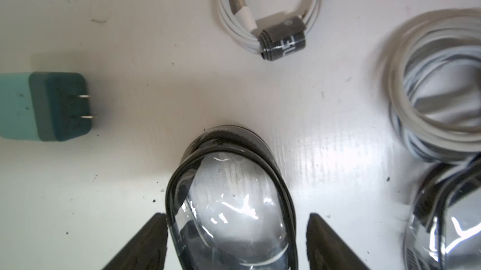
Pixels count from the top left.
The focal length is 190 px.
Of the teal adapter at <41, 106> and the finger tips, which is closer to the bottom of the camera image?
The finger tips.
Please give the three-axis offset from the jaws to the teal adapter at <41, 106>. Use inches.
4.6 inches to the left; 1.6 inches up; 1.6 inches forward.
